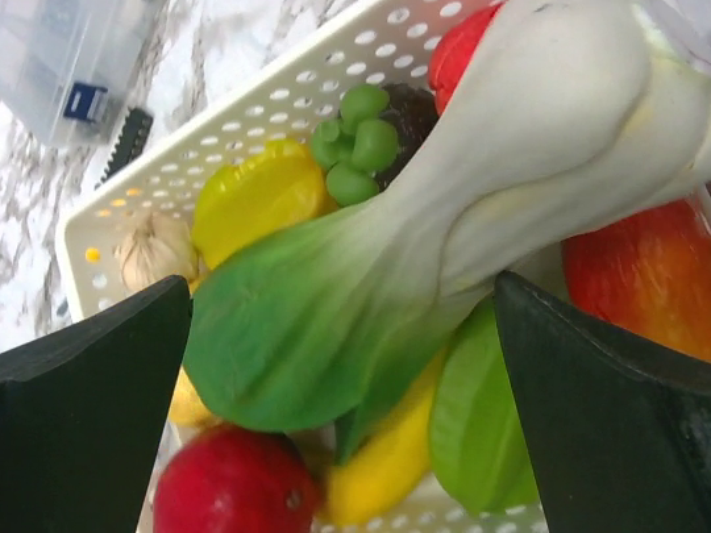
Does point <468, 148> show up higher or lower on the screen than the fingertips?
higher

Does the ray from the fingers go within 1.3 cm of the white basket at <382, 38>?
no

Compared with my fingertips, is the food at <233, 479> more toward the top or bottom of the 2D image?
bottom

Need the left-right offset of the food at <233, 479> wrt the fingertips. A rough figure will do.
left by 5 cm

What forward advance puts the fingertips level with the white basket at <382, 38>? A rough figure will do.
approx. 10 cm

